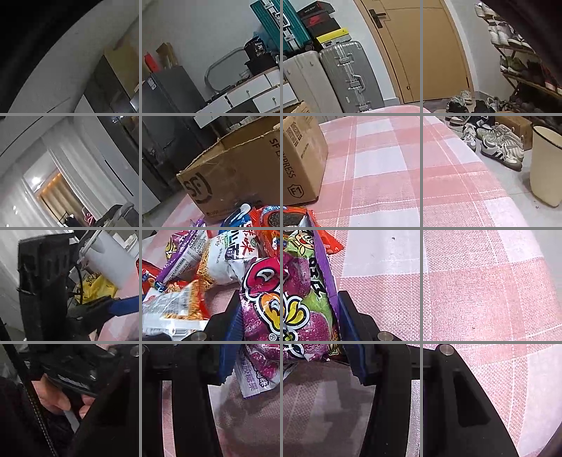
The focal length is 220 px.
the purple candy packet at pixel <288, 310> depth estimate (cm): 11
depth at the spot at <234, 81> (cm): 199
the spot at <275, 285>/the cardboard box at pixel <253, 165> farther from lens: cardboard box at pixel <253, 165>
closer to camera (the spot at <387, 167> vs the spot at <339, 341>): spot at <339, 341>
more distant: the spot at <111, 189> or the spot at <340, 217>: spot at <111, 189>
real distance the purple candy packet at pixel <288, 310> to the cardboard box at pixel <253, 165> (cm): 23
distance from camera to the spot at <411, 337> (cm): 14
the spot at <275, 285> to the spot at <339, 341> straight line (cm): 4
